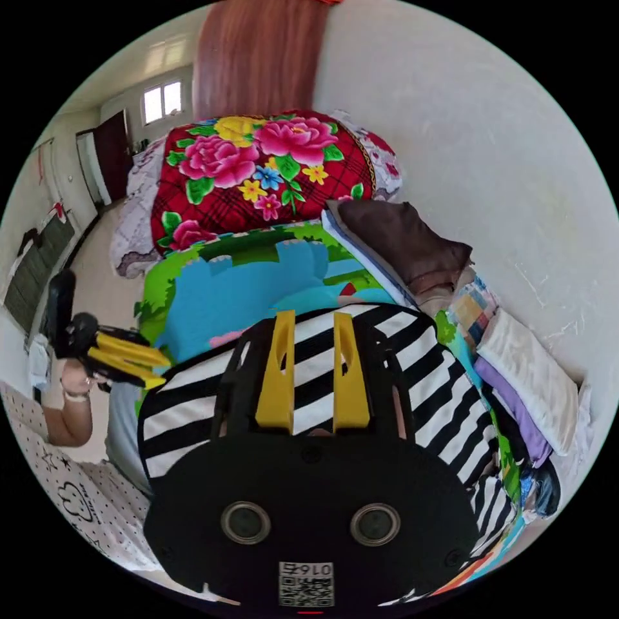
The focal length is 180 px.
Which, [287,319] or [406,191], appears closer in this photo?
[287,319]

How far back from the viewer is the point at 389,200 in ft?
2.207

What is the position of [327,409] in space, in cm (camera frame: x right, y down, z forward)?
(2.8, 15.5, 27.3)

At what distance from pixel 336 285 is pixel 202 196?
441 millimetres

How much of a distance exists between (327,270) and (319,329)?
176mm

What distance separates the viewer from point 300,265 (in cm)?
45.0

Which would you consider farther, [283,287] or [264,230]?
[264,230]

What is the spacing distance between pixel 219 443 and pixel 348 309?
35.4 cm

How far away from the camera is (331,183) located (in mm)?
504

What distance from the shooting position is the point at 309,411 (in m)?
0.270

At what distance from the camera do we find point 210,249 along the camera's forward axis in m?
0.441

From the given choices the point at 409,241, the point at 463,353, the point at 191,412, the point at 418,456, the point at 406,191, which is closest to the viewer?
the point at 418,456

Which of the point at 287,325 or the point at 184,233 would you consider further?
the point at 184,233

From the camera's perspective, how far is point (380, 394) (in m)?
0.067

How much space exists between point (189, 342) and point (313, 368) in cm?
24.8

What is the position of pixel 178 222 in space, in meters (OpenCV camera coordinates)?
(-0.351, -0.244, 0.370)

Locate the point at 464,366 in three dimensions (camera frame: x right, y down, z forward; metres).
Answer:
(0.374, 0.126, 0.335)

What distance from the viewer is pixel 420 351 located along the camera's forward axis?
1.105ft

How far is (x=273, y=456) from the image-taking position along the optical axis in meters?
0.044

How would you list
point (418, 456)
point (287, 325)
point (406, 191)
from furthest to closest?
point (406, 191) > point (287, 325) > point (418, 456)

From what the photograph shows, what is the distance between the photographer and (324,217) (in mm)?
538

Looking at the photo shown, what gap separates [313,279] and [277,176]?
357 mm

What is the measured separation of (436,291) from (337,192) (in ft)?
1.426
